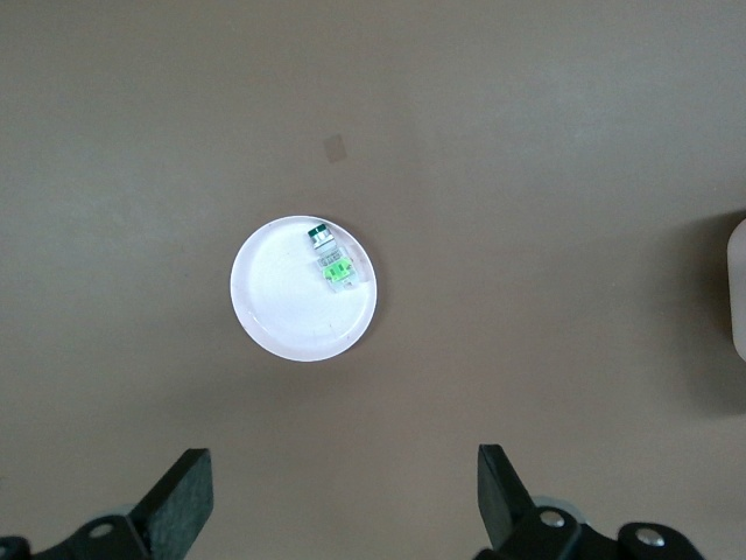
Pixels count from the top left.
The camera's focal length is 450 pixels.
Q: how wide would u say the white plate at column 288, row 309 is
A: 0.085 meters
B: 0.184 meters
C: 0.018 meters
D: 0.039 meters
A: B
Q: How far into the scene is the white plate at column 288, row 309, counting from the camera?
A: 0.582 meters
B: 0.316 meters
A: A
